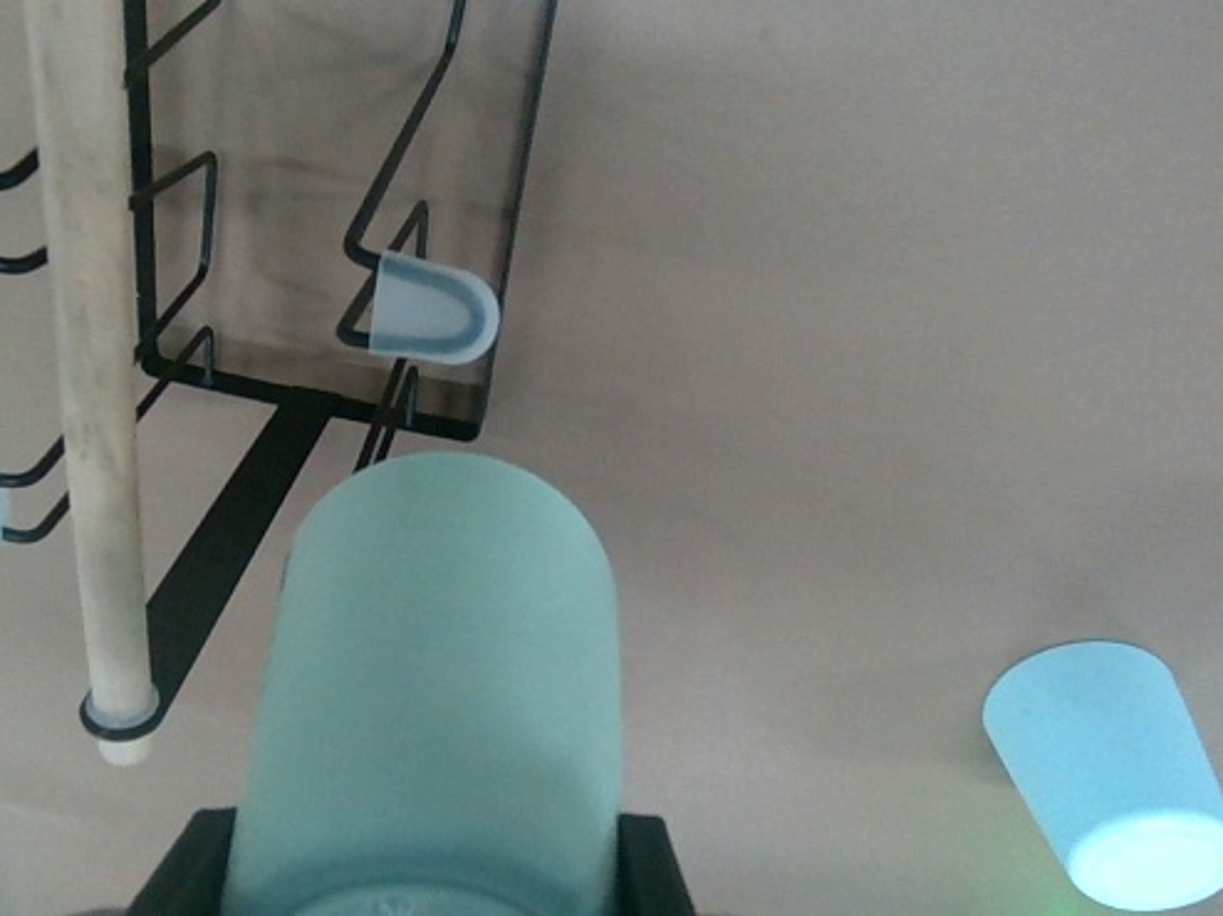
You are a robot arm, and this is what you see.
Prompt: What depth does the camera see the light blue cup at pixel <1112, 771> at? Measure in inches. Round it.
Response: It's roughly 14 inches from the lens.

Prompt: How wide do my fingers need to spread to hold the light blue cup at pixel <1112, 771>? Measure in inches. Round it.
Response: 3 inches wide.

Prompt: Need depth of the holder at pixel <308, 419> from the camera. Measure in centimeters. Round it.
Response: I'd estimate 35 centimeters.

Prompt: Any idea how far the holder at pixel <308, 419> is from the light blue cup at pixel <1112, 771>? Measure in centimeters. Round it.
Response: 33 centimeters

